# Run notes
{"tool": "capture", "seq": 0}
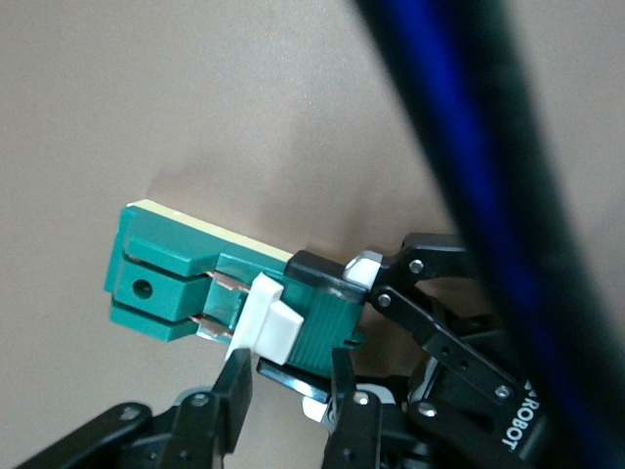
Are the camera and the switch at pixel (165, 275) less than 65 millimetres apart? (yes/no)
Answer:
no
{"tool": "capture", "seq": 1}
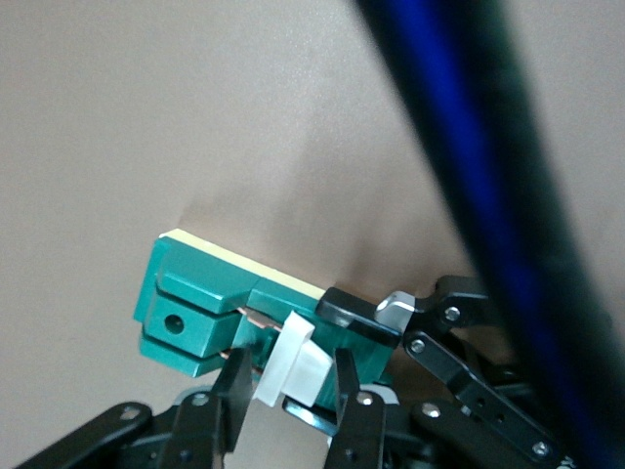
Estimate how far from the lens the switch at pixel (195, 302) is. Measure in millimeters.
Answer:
148 millimetres
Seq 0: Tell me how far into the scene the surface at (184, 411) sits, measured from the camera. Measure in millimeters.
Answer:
113 millimetres
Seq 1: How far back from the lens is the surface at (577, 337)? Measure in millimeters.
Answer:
179 millimetres
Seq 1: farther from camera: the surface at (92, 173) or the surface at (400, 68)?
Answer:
the surface at (92, 173)
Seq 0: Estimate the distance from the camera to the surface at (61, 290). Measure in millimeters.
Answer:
209 millimetres
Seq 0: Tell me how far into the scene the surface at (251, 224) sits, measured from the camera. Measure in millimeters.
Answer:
191 millimetres
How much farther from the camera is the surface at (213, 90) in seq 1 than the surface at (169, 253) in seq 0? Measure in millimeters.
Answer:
30 millimetres
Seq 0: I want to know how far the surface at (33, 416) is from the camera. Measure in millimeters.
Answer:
232 millimetres
